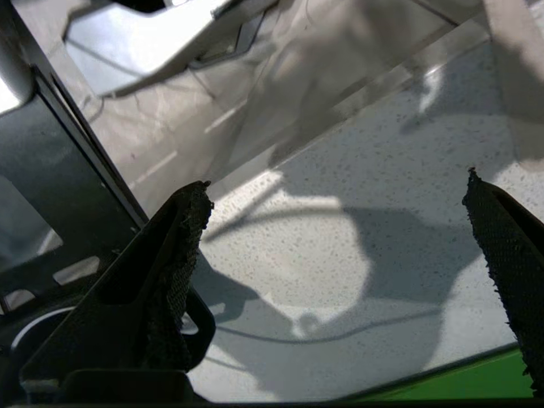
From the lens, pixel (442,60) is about 0.203m away.
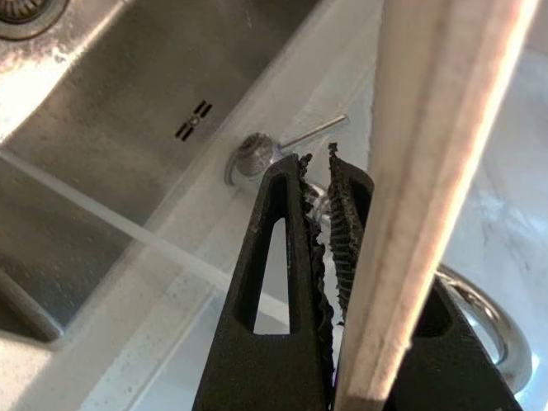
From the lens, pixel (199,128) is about 0.551m away.
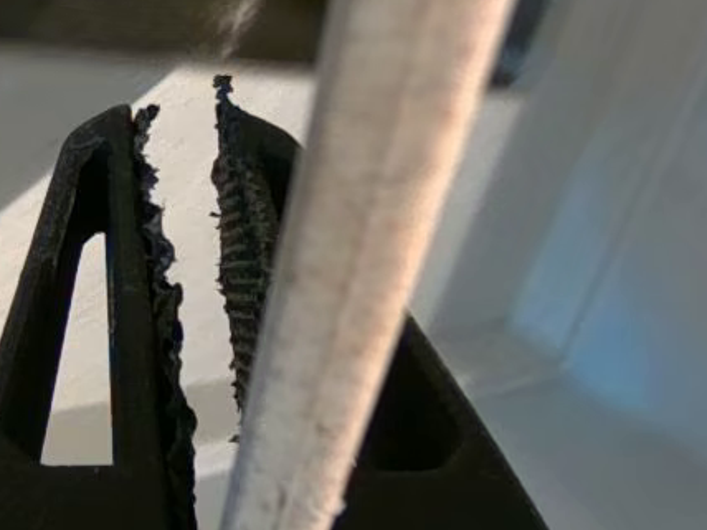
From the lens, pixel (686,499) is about 0.676m away.
